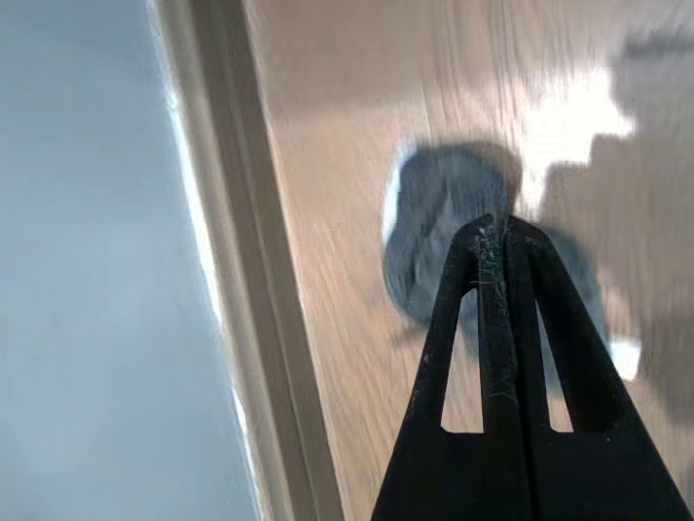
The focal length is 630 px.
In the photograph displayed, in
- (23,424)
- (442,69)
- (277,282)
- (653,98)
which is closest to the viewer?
(23,424)

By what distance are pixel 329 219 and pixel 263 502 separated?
0.189 metres

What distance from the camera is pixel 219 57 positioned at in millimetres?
404

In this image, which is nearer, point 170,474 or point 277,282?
point 170,474

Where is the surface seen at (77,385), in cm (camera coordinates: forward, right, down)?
(31.3, -12.2, 5.8)

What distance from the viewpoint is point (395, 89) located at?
0.398 meters

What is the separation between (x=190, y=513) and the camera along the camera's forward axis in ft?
1.221

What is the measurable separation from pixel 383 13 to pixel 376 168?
0.311 feet

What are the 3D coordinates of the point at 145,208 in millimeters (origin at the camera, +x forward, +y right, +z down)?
(359, -106, -27)

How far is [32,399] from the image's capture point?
29.2 cm

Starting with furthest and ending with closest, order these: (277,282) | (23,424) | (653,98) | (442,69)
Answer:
(277,282)
(442,69)
(653,98)
(23,424)

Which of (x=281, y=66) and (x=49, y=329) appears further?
(x=281, y=66)

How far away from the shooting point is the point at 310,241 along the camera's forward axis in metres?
0.444

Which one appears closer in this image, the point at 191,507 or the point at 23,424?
the point at 23,424

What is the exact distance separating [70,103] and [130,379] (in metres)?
0.137

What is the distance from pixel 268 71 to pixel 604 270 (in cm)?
25.1

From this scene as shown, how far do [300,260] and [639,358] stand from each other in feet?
0.764

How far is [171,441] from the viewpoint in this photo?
36.4 cm

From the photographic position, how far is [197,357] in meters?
0.386

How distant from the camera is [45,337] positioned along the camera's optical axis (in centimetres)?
29.9

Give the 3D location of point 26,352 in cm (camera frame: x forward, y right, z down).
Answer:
(29.1, -13.4, 3.9)

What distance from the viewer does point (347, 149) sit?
419 millimetres

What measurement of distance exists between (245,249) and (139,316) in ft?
0.285
